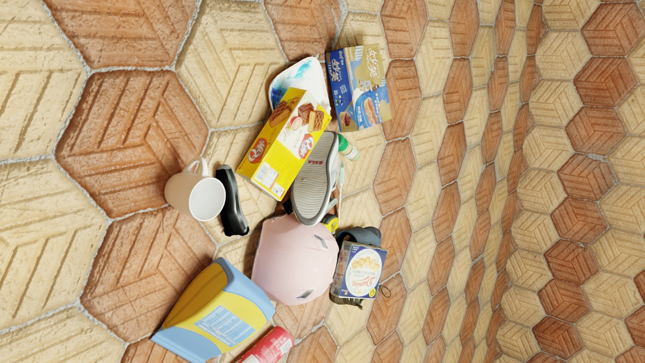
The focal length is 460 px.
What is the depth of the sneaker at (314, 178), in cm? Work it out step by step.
Opposite edges: (330, 131), (302, 224)
Actual size across the line of sight ≈ 23.9 cm
Size in pixels = √((330 − 302)² + (224 − 131)²) = 97 px
Depth = focal length × actual size ÷ size in pixels = 460 × 23.9 ÷ 97 = 113.3 cm
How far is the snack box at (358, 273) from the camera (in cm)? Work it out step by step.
Opposite edges: (364, 244), (350, 298)
Actual size across the line of sight ≈ 15.2 cm
Size in pixels = √((364 − 350)² + (298 − 244)²) = 56 px
Depth = focal length × actual size ÷ size in pixels = 460 × 15.2 ÷ 56 = 124.9 cm
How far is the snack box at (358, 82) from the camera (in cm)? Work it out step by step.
Opposite edges: (351, 46), (366, 128)
Actual size across the line of sight ≈ 21.4 cm
Size in pixels = √((366 − 351)² + (128 − 46)²) = 83 px
Depth = focal length × actual size ÷ size in pixels = 460 × 21.4 ÷ 83 = 118.6 cm
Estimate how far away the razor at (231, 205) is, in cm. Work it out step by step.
Opposite edges: (221, 164), (238, 235)
Actual size across the line of sight ≈ 15.2 cm
Size in pixels = √((238 − 221)² + (235 − 164)²) = 73 px
Depth = focal length × actual size ÷ size in pixels = 460 × 15.2 ÷ 73 = 95.8 cm
